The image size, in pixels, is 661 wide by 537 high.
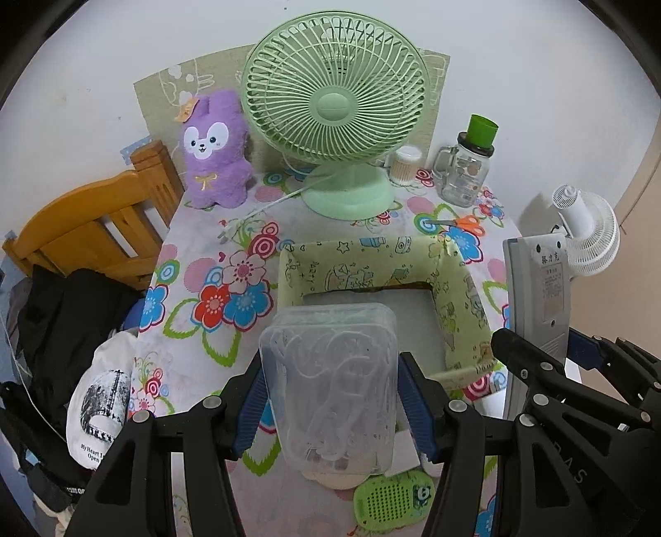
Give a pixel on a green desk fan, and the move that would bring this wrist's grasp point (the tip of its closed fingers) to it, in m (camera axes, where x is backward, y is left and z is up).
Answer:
(337, 103), offset (-0.083, -0.005, 0.227)

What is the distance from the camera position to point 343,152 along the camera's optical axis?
28.6 cm

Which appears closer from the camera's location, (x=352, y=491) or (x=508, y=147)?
(x=352, y=491)

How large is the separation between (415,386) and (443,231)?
0.398 metres

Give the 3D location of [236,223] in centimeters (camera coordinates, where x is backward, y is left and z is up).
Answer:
(-41.4, 17.0, 11.5)

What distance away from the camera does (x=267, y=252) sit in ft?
1.265

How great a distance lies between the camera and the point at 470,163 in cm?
37.1

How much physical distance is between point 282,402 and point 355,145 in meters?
0.282

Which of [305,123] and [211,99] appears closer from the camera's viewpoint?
[305,123]

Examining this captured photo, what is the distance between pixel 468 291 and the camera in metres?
0.242

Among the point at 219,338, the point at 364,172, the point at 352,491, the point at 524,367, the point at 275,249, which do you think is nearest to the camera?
the point at 524,367

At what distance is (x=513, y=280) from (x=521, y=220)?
0.875 m

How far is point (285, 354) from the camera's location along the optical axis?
0.103m

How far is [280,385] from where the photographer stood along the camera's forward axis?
0.104m

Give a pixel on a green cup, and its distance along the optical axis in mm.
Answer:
(482,133), 319 mm

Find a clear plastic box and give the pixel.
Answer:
(331, 380)

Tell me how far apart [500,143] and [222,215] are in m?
0.674

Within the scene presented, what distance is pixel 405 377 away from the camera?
0.094 m

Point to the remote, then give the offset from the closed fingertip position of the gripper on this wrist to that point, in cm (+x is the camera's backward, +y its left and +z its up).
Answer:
(537, 298), offset (2.9, -10.8, 3.0)

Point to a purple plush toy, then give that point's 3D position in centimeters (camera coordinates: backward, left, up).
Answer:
[213,149], at (-35.1, 20.4, 23.7)

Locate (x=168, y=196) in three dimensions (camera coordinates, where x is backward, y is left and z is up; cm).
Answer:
(-44.7, 36.2, 20.3)

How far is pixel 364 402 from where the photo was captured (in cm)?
9.9

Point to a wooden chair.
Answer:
(91,231)
